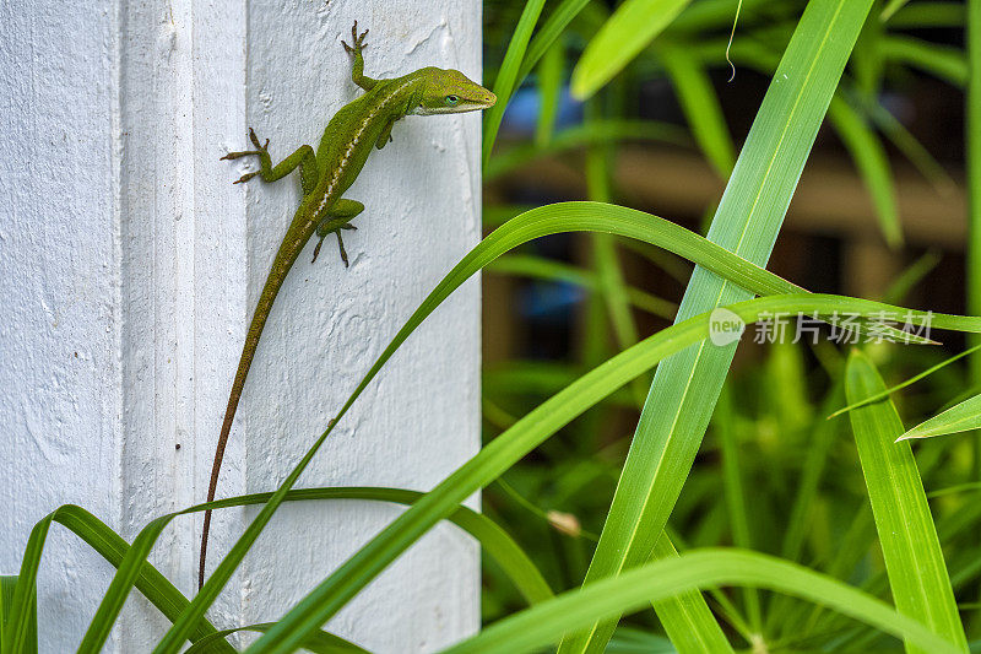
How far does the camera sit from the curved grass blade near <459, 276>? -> That's 29.9 centimeters.
